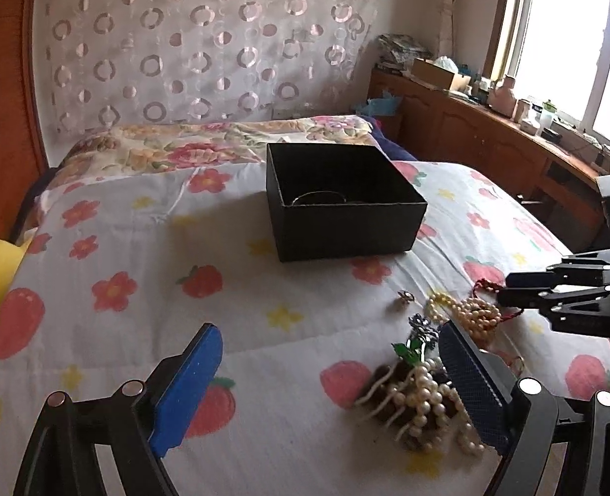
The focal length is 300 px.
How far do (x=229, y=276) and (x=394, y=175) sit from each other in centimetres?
18.8

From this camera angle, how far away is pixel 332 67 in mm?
1866

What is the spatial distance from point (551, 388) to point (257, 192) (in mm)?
354

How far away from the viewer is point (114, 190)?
0.323 metres

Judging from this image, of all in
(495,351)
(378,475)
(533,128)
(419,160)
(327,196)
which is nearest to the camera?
(378,475)

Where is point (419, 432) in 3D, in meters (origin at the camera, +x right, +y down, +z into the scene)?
(0.062, 0.106, 0.139)

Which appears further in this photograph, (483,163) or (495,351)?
(483,163)

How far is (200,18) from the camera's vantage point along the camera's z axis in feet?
4.534

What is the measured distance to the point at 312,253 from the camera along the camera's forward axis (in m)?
0.255

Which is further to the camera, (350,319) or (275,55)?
(275,55)

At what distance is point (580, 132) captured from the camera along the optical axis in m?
1.036

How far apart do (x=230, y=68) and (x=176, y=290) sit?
6.319ft

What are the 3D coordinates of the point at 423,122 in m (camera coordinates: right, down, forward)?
(0.726, -0.784, 1.657)

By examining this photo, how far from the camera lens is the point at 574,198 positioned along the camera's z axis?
0.876 m

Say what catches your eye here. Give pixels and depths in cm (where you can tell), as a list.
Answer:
- dark bangle [317,198]
- black open box [342,209]: 23.0 cm
- wooden cabinet [494,145]: 122.6 cm

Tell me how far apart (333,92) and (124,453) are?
229.4 cm

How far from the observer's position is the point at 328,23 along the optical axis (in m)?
1.640

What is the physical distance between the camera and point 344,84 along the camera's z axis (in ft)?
6.503
